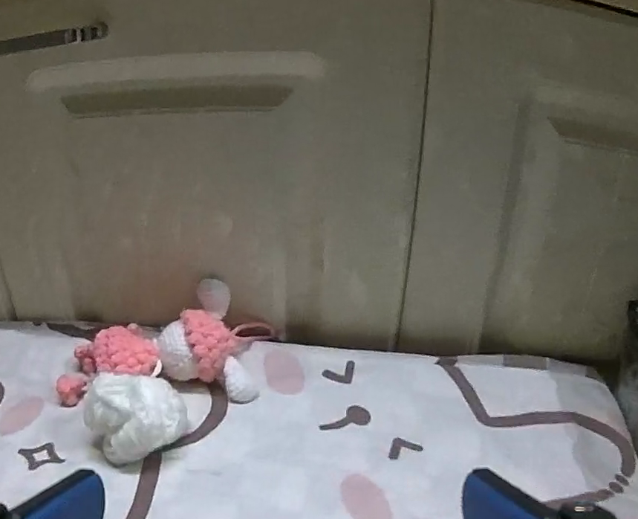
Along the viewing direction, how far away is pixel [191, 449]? 0.339 meters
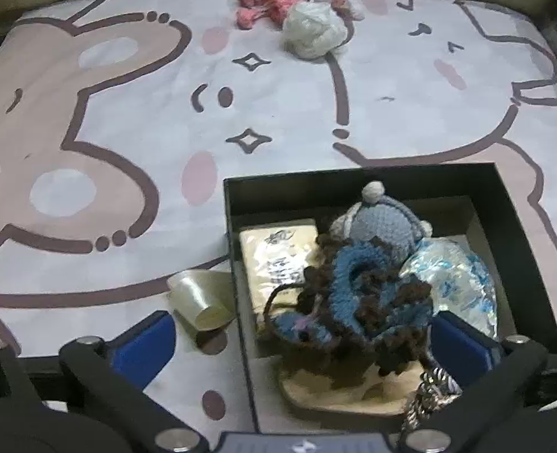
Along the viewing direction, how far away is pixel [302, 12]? 0.365 meters
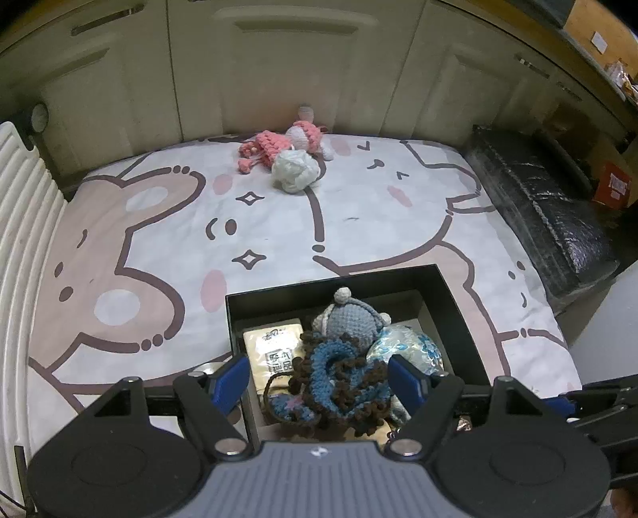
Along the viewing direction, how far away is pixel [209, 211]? 0.351 meters
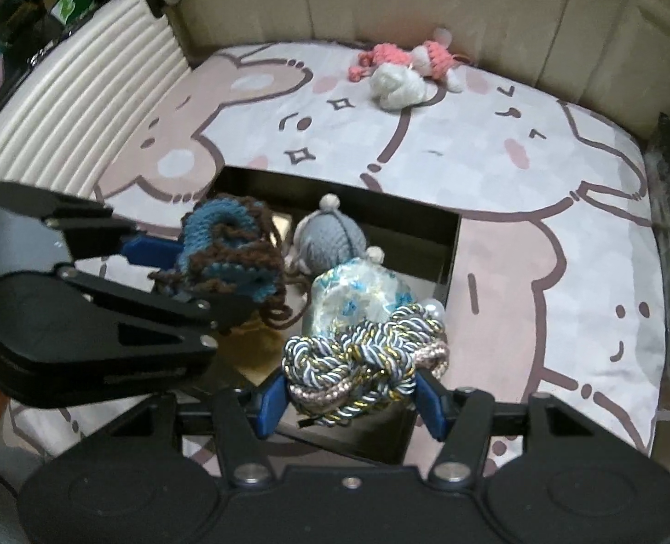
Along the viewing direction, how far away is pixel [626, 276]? 0.263 meters
